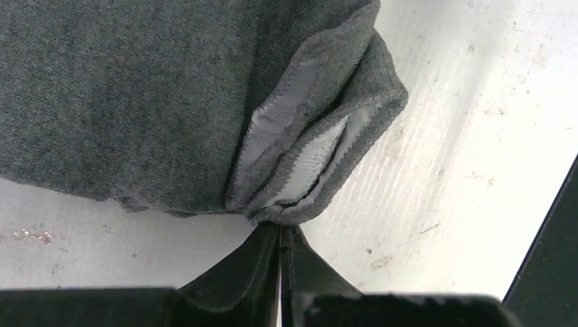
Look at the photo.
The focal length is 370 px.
How far into the scene is the surface at 145,166, counting from the camera, in cm?
Answer:
11.3 cm
Give an estimate of the distance between the surface at 116,222 and the surface at 455,112. (Unit: cm)
Answer:
14.7 cm
Please tell me whether the surface at 116,222 or the surface at 295,63 is farther from the camera.
Answer:
The surface at 116,222
Next: the surface at 240,194 or the surface at 123,78, which is closer to the camera?
Answer:
The surface at 123,78
